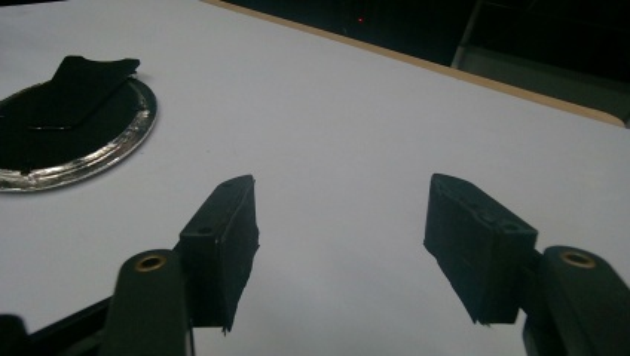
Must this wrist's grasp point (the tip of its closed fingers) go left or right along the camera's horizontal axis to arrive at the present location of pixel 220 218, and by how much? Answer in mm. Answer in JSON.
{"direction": "left", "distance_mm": 30}

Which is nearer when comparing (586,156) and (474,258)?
(474,258)

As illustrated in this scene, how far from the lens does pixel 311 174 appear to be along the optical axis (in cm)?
24.2

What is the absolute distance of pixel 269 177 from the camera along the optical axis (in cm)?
23.4

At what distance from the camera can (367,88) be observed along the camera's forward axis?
368 millimetres

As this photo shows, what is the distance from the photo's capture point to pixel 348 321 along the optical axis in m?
0.158

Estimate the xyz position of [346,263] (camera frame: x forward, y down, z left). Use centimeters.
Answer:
(18.4, 4.9, -1.9)

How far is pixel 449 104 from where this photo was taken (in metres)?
0.359

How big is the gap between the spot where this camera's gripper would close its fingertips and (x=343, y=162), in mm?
146

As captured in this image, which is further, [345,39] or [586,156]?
[345,39]

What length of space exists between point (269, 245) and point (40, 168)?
168 mm

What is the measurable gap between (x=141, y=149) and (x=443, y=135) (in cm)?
26.1

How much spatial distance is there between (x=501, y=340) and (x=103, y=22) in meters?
0.572

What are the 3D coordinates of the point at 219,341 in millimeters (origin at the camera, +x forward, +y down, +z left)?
(144, 74, 43)

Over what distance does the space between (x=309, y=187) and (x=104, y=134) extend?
0.546ft

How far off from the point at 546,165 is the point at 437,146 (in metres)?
0.097

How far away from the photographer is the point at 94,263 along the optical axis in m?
0.167

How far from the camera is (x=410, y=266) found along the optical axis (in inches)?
7.37

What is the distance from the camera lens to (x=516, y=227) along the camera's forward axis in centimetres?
6.9

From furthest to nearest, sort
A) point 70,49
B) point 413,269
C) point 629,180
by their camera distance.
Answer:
point 70,49, point 629,180, point 413,269

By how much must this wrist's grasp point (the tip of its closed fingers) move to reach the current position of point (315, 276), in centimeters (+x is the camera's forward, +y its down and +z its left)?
(6.3, 4.7, 0.8)

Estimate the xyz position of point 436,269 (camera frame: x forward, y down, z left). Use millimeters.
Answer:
(187, 53, -71)

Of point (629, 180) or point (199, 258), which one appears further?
point (629, 180)

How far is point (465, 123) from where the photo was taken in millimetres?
327

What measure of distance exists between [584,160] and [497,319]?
0.314 metres

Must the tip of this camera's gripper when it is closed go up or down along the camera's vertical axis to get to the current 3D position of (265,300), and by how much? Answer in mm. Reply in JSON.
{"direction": "down", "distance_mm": 55}

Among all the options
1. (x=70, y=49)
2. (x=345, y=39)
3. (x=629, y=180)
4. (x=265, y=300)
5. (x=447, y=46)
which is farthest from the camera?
(x=447, y=46)
